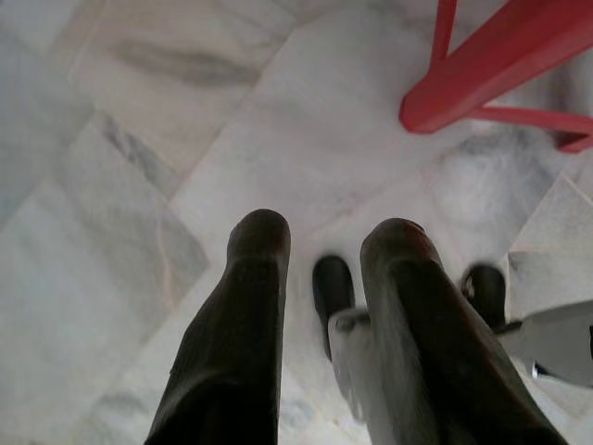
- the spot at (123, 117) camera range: 0.638 meters
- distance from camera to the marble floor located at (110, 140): 0.640 meters
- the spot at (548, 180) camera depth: 0.659 meters
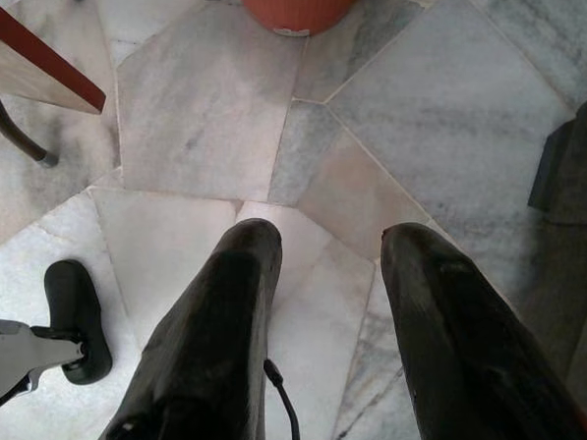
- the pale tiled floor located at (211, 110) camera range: 0.639 meters
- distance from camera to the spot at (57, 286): 0.611 meters
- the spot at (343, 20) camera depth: 0.640 meters
